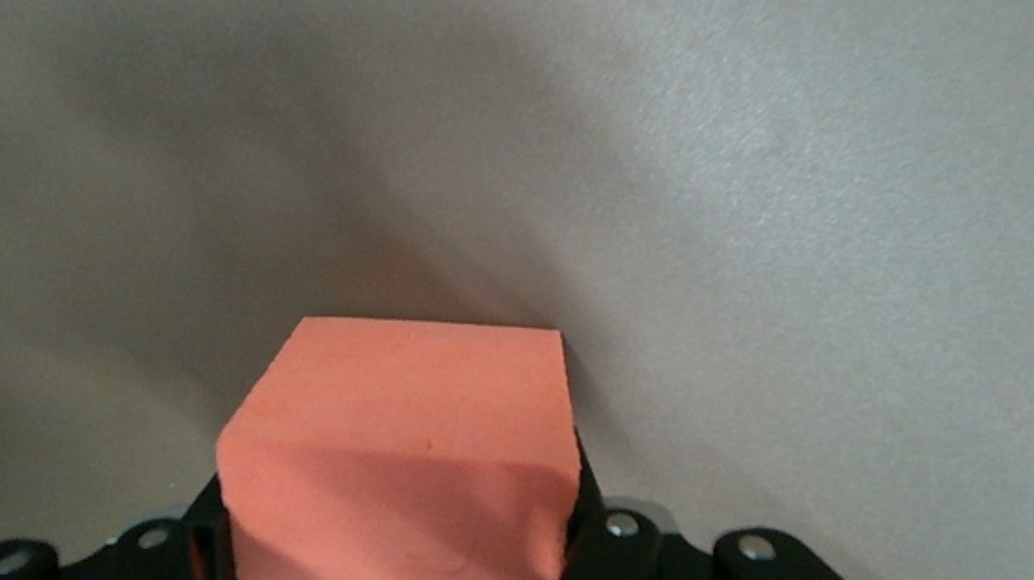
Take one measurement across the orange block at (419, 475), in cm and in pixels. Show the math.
True span ~ 5.9 cm
Opposite edges: (220, 475), (577, 475)
Span in pixels = 577 - 220 = 357 px
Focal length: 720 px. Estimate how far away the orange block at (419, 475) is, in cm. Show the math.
Depth = focal length * true span / span in pixels = 720 * 5.9 / 357 = 11.9 cm
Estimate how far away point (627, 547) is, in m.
0.107
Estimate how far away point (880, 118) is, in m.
0.153
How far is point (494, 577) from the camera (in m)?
0.118
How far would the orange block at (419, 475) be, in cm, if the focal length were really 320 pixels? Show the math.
Depth = focal length * true span / span in pixels = 320 * 5.9 / 357 = 5.3 cm
